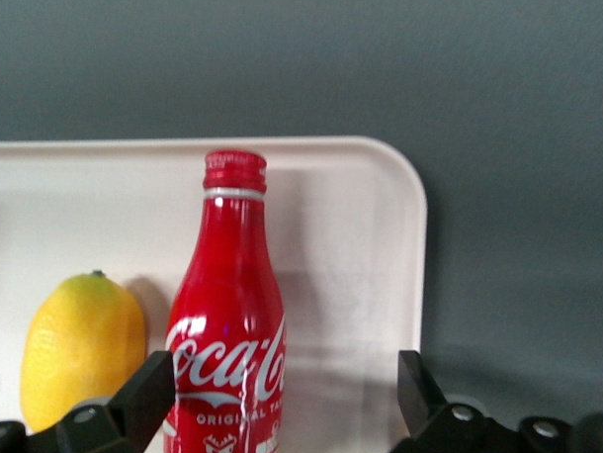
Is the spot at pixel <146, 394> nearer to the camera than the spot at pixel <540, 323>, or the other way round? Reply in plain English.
Going with the spot at pixel <146, 394>.
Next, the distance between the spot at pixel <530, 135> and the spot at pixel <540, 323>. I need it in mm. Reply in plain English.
Around 90 millimeters.
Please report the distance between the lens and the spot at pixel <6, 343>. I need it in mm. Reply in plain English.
Roughly 240 millimeters from the viewpoint.
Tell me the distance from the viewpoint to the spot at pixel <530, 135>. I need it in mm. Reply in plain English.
Estimated at 182 millimeters.
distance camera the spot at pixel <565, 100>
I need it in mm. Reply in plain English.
I'd say 180 millimeters.
